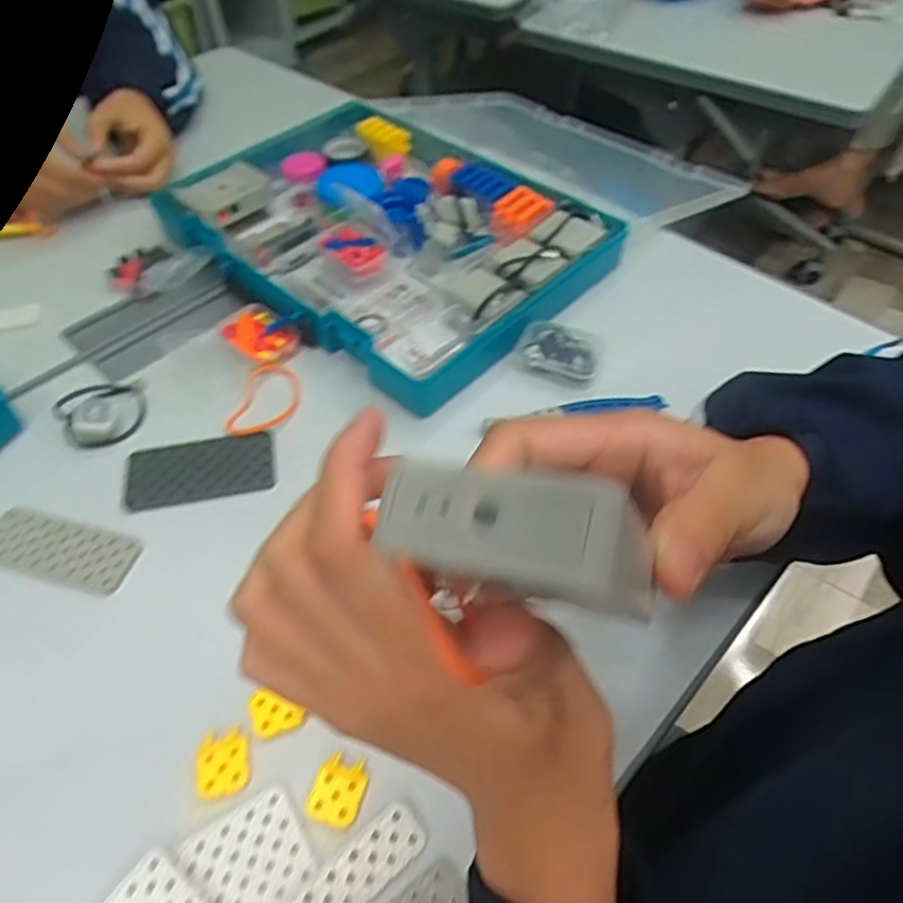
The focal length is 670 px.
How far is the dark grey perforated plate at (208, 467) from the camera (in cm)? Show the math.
Edges: (124, 484), (274, 459)
Physical size ≈ 10.4 cm
Size in the image = √((274 − 124)² + (484 − 459)²) = 152 px
Distance from the camera = focal length × physical size / size in the image = 670 × 10.4 / 152 = 45.8 cm
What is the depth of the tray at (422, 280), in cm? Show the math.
Edges: (151, 199), (624, 241)
Physical size ≈ 42.4 cm
Size in the image = √((624 − 151)² + (241 − 199)²) = 475 px
Distance from the camera = focal length × physical size / size in the image = 670 × 42.4 / 475 = 59.8 cm
